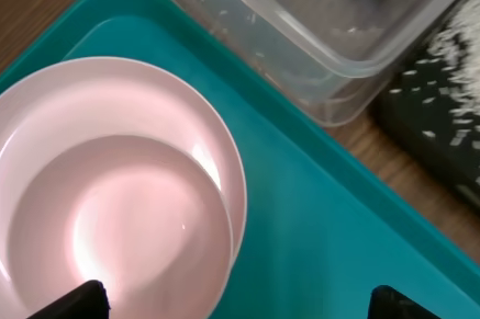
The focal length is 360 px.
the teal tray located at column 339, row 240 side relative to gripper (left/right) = Right.
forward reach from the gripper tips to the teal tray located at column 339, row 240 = 5.0 in.
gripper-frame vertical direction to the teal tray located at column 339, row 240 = Down.
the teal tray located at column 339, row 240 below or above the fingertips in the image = Above.
